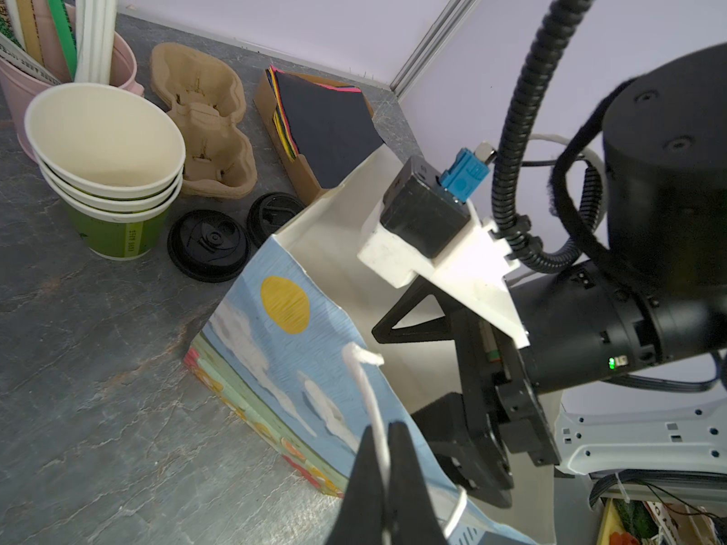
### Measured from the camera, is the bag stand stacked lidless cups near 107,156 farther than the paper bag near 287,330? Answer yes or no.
Yes.

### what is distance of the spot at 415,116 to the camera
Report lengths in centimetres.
~83.4 centimeters.

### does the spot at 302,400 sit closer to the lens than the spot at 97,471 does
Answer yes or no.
Yes.

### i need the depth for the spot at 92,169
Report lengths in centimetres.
~28.1 centimeters.

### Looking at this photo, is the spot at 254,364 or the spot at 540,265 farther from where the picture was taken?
The spot at 254,364.

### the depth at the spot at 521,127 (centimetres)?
~10.6 centimeters.

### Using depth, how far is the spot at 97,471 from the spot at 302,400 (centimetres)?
~20.3 centimeters.

